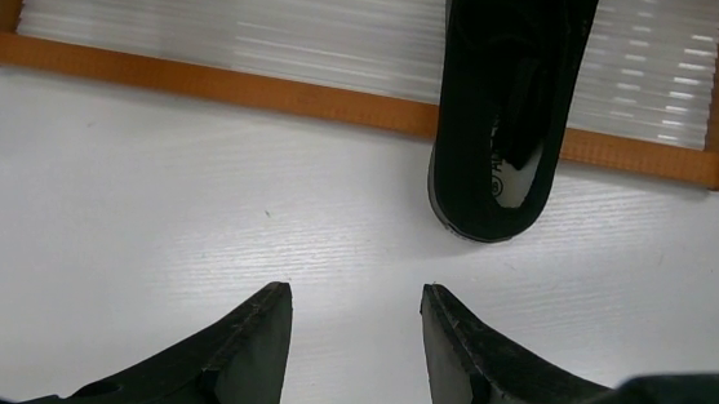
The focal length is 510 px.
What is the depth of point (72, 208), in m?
0.334
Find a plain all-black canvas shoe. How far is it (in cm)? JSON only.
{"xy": [522, 1], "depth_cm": 24.1}
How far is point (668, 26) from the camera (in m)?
0.328
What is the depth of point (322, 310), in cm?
32.5
